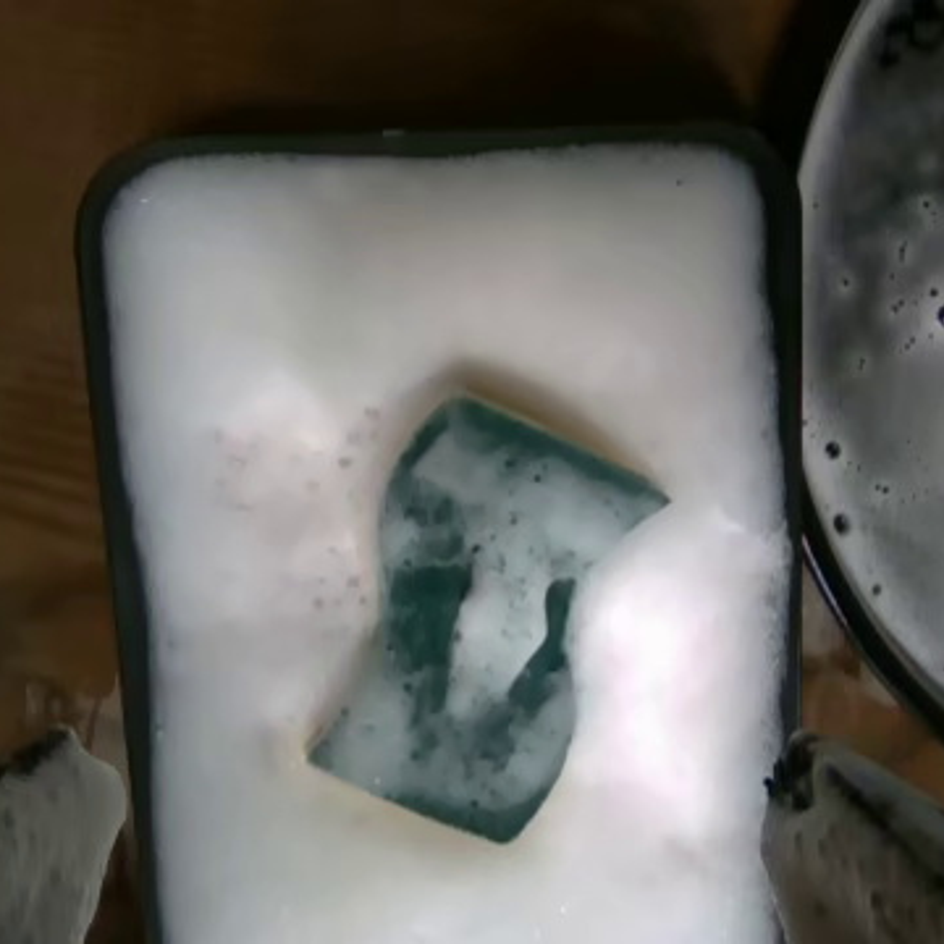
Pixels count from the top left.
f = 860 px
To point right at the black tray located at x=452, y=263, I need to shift 0.01 m to the right and 0.02 m up.
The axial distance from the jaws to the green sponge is 0.13 m.
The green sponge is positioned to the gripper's right.
